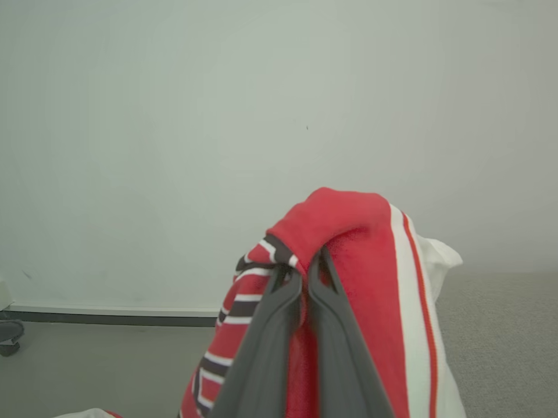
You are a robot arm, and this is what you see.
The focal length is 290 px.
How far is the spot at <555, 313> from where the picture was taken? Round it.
Close to 35 centimetres.
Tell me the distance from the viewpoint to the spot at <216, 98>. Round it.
Looks like 67 centimetres.
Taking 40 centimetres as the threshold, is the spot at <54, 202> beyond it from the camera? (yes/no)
yes
